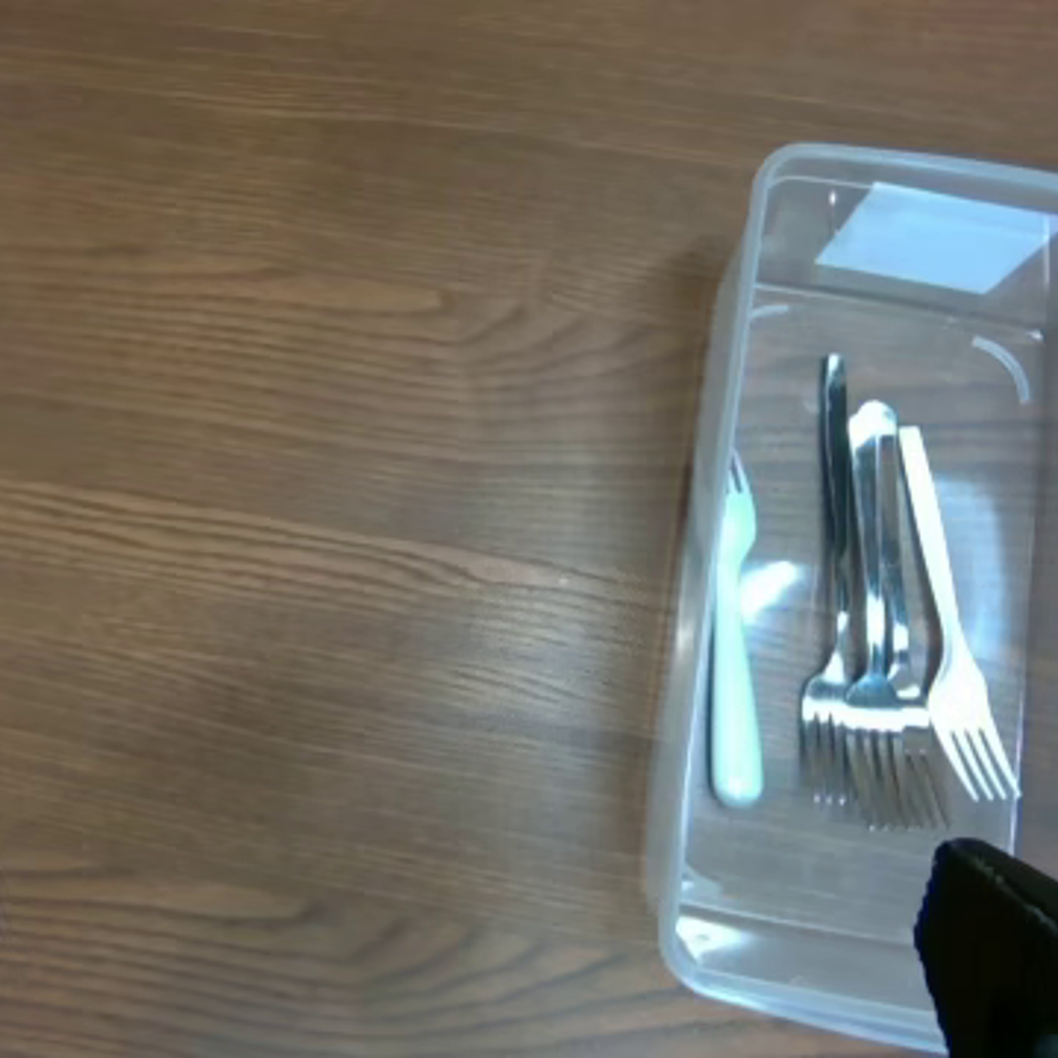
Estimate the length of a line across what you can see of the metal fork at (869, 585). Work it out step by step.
True size: about 17.9 cm
Edges: (849, 426), (899, 823)
Size in pixels = sqrt((899 - 849)^2 + (823 - 426)^2) = 400 px
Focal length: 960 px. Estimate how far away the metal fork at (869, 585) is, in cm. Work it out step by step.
Distance = focal length * true size / size in pixels = 960 * 17.9 / 400 = 43.0 cm
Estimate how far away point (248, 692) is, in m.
0.425
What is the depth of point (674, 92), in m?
0.482
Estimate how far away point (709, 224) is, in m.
0.469
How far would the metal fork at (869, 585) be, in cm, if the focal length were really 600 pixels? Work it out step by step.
Distance = focal length * true size / size in pixels = 600 * 17.9 / 400 = 26.9 cm
